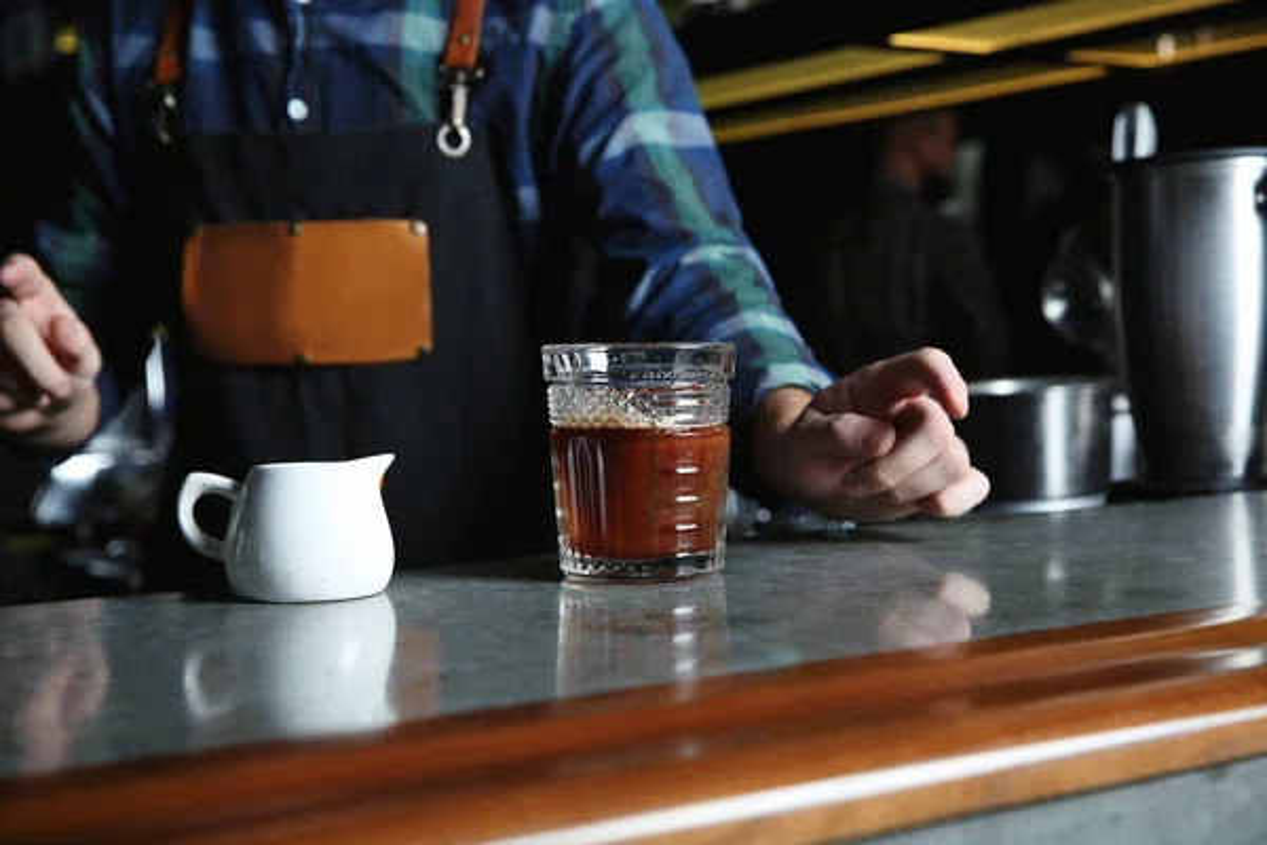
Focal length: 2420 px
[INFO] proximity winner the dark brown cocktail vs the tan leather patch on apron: dark brown cocktail
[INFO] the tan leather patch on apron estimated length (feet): 0.5
